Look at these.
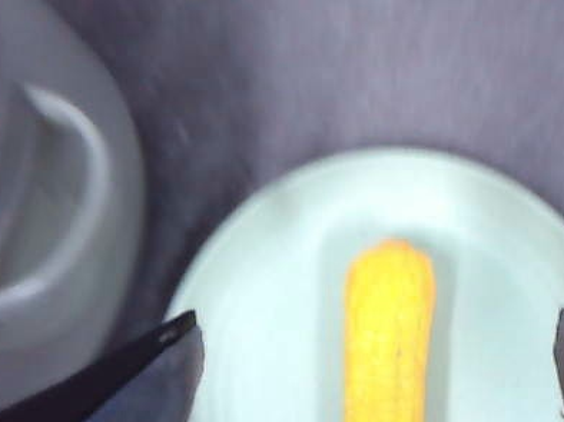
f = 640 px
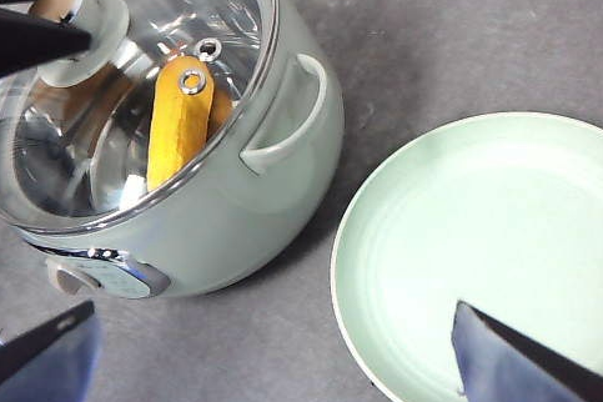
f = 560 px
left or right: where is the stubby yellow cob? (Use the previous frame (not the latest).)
right

